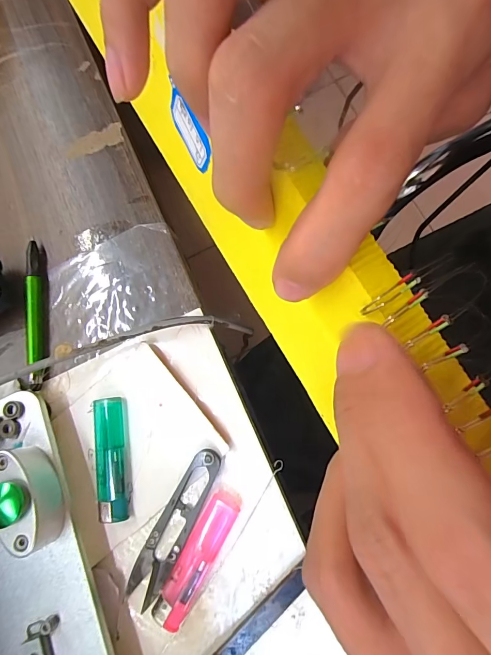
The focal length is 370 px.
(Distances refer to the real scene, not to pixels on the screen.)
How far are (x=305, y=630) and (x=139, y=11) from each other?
0.291 metres

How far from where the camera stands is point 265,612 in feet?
0.700

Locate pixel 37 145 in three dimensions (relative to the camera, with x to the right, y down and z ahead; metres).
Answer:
(-0.178, -0.155, 0.315)

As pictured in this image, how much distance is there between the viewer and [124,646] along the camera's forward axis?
22.4 centimetres

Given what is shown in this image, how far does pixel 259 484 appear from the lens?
23.6 cm

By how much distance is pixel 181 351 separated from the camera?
0.854ft

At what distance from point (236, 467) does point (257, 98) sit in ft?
0.702

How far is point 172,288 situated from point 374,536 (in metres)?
0.226

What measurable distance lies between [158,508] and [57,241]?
215mm

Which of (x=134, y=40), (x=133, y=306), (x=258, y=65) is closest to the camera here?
(x=258, y=65)

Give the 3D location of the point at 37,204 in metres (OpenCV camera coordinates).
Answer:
(-0.172, -0.101, 0.304)

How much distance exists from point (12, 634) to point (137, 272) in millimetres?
235

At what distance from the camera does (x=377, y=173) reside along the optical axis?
0.270 feet

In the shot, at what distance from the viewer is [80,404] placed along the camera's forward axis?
262mm

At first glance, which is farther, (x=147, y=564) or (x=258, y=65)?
(x=147, y=564)

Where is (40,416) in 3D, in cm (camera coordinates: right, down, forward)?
(-13.7, 5.9, 24.6)

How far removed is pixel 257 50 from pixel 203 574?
256 mm

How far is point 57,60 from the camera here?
332 mm

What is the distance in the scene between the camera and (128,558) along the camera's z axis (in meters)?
0.235

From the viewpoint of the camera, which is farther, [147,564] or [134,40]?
[147,564]

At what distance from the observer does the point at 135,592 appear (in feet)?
0.753

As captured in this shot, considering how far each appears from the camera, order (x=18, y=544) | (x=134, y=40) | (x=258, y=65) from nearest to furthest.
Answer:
(x=258, y=65) < (x=134, y=40) < (x=18, y=544)

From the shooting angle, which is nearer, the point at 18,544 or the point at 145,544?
the point at 18,544
